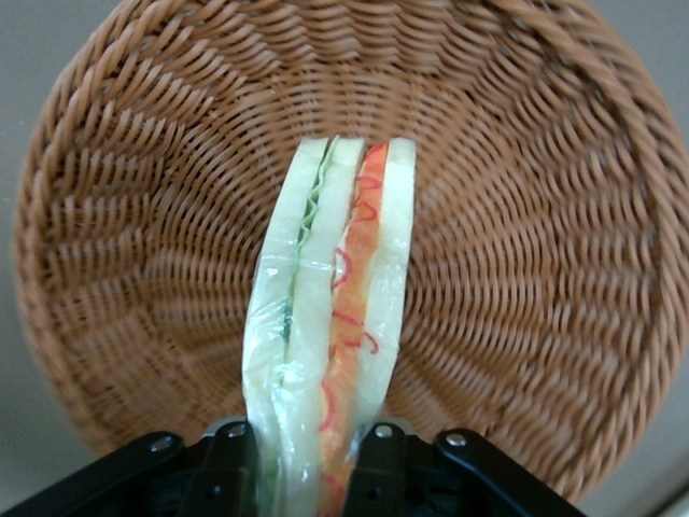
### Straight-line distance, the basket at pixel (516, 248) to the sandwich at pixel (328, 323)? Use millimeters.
125 millimeters

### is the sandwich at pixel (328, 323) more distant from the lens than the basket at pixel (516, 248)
no

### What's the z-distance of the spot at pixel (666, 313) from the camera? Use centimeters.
16.9 centimeters

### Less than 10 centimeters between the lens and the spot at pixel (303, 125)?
no

